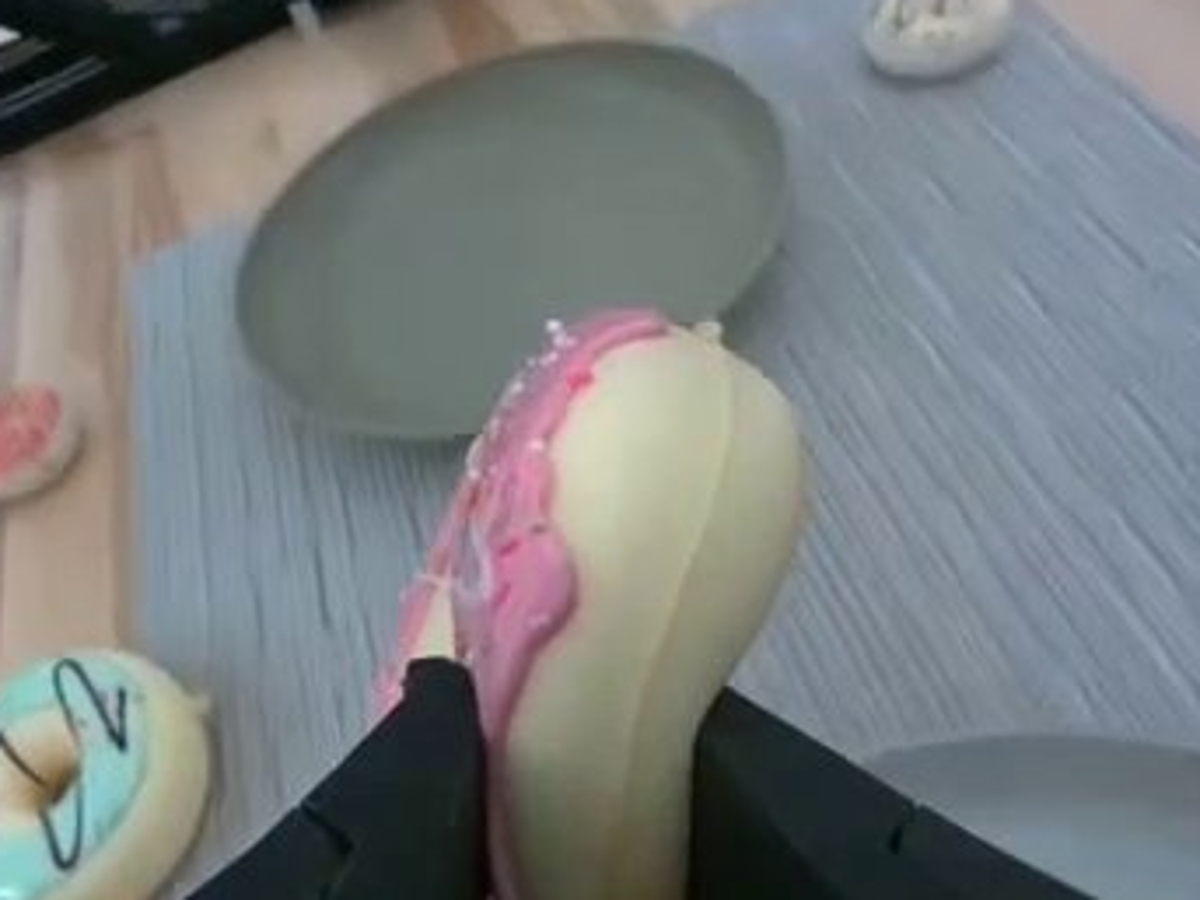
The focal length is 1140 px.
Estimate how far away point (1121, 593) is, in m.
0.267
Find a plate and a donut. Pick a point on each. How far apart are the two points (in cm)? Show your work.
Plate: pixel (561, 187), depth ≈ 41.8 cm
Donut: pixel (61, 803), depth ≈ 29.5 cm
Offset in the image plane ≈ 24.1 cm
Depth offset = 41.8 - 29.5 = 12.3 cm
Total distance = √(offset in the image plane² + depth offset²) = √(24.1² + 12.3²) = 27.1 cm
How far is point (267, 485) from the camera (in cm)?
38.2
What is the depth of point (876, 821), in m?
0.073
